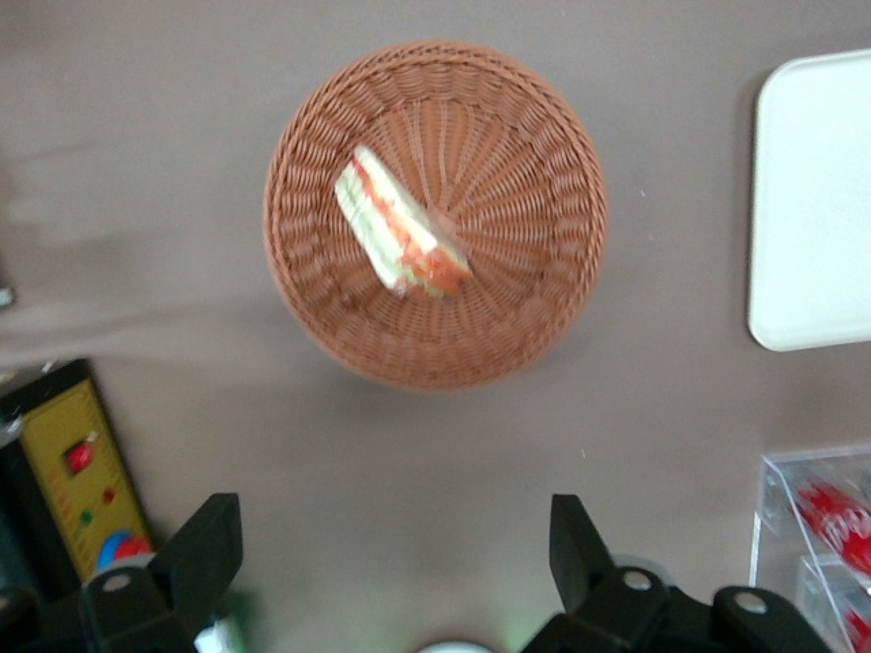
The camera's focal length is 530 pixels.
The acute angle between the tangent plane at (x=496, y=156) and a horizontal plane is 3 degrees.
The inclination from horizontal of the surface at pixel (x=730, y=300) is 0 degrees.
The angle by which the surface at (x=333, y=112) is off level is 56 degrees.
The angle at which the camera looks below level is 74 degrees.
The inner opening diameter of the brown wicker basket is 27.4 cm.
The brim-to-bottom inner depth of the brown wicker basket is 4.3 cm.
